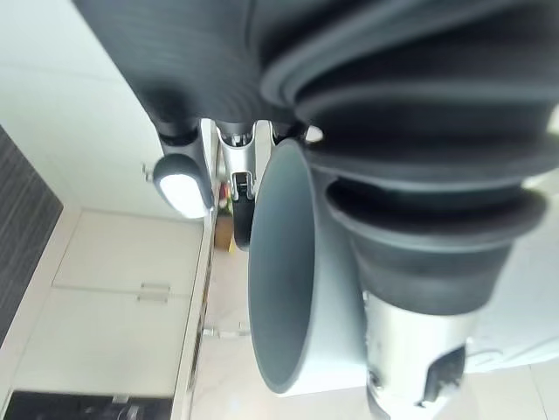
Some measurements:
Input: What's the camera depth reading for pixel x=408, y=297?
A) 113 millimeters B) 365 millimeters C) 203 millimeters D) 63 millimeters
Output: D
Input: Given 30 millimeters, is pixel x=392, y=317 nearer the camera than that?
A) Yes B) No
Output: B
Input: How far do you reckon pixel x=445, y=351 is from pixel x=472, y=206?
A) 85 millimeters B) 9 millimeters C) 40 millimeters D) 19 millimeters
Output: C
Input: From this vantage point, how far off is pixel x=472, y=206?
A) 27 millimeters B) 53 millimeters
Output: B
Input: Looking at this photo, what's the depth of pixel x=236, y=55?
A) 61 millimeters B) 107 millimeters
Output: A
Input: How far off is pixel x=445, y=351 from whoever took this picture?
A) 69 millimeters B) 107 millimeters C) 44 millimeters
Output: A
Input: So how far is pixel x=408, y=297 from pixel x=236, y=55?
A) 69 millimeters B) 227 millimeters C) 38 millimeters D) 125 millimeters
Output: A
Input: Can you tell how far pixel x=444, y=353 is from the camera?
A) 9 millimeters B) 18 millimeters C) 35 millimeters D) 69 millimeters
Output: D
